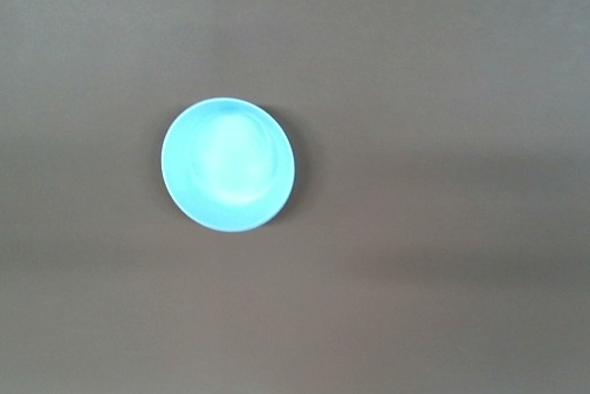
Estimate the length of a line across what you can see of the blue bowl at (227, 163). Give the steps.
True size ~ 12.1 cm
Edges: (160, 164), (295, 164)
Apparent size = 295 - 160 = 135 px
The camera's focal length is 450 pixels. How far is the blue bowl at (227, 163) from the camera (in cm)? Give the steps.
Distance = focal length * true size / apparent size = 450 * 12.1 / 135 = 40.3 cm
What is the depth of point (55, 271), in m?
0.502
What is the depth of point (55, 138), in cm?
44.5
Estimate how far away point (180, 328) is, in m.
0.525
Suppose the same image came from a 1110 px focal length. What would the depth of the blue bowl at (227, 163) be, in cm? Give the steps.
Distance = focal length * true size / apparent size = 1110 * 12.1 / 135 = 99.5 cm
